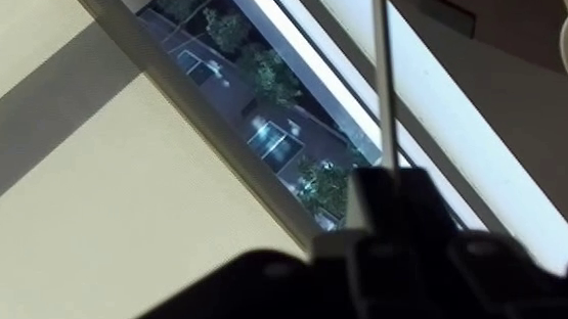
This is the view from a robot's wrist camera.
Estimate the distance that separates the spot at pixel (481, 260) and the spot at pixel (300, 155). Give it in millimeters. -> 1036
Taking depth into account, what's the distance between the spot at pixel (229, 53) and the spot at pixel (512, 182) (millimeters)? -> 447
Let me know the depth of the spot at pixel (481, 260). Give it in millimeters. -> 127
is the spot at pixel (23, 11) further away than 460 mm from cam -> yep
